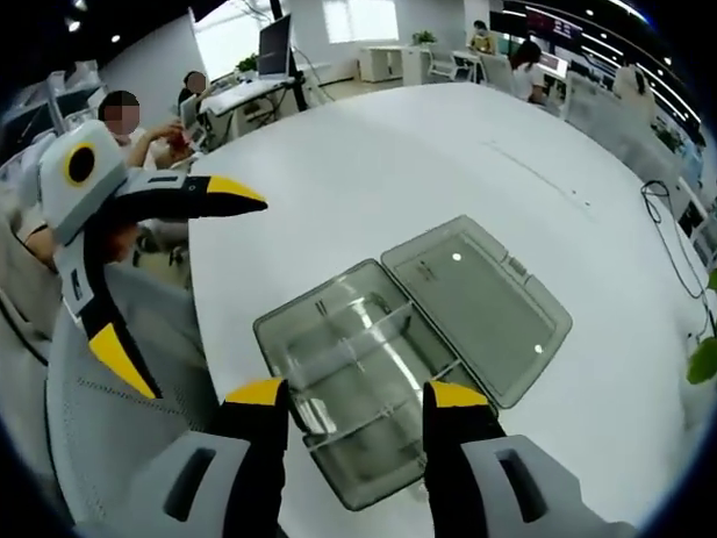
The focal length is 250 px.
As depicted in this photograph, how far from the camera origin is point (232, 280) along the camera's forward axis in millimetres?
268

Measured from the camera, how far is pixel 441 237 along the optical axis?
23.3 cm

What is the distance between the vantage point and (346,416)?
0.171 meters

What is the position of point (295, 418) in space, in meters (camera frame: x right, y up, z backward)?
(-0.041, -0.098, -0.136)

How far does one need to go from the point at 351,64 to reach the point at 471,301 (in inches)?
196.15

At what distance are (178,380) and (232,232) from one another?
0.705 feet

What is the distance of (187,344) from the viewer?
0.226 meters

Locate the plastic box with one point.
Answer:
[303, 321]

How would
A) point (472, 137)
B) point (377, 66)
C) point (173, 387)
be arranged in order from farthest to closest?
point (377, 66) > point (472, 137) > point (173, 387)

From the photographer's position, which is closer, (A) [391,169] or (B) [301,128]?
(A) [391,169]

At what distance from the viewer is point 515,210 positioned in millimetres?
284

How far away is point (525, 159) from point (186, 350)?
624mm

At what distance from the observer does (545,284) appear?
0.216 metres

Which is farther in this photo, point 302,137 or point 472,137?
point 302,137

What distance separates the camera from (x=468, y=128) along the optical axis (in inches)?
17.76

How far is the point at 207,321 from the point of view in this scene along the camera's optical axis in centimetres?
23.9

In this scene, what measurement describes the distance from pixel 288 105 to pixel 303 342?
2400mm

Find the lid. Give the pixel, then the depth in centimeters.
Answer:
[478, 296], 19.3 centimeters

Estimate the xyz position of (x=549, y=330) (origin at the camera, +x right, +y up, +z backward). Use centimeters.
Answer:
(16.6, -5.3, -16.1)
